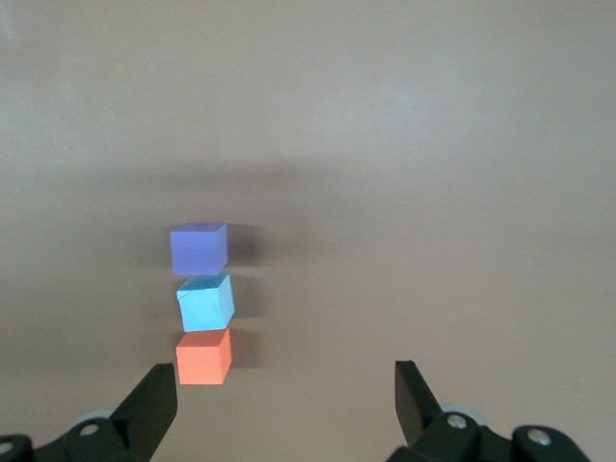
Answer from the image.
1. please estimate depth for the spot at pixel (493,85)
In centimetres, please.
49.6 cm
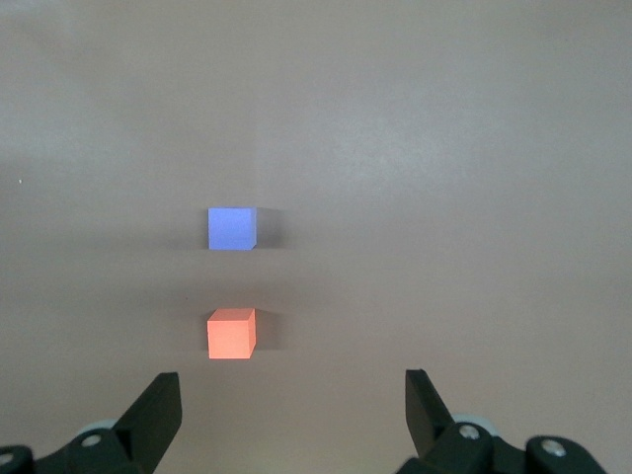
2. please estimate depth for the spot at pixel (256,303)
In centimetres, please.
62.9 cm
